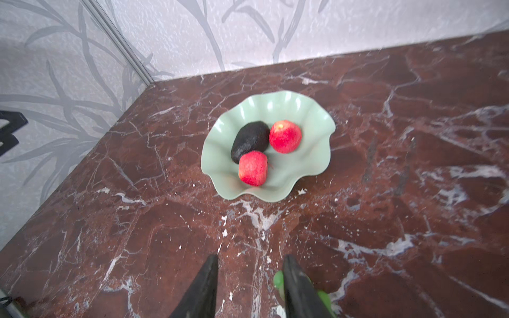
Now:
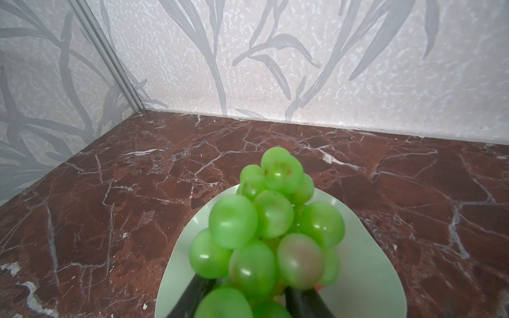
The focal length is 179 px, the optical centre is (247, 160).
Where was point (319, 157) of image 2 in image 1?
[299, 82]
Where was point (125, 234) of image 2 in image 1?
[169, 158]
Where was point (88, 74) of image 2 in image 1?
[105, 58]
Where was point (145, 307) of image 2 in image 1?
[193, 185]
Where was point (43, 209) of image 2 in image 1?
[107, 160]
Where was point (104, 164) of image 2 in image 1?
[138, 125]
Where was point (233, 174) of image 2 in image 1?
hidden
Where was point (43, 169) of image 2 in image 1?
[93, 140]
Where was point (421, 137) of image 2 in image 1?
[380, 49]
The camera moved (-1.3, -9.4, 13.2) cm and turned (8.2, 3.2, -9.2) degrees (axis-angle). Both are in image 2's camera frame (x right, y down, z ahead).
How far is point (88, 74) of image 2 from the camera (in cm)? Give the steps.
Match in image 1: (105, 58)
Lens distortion: small, but non-square pixels can throw off triangulation
Depth by eye ≈ 57.3 cm
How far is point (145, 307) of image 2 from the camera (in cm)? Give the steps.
Match in image 1: (193, 185)
Lens distortion: small, but non-square pixels can throw off triangulation
Depth by eye ≈ 23.0 cm
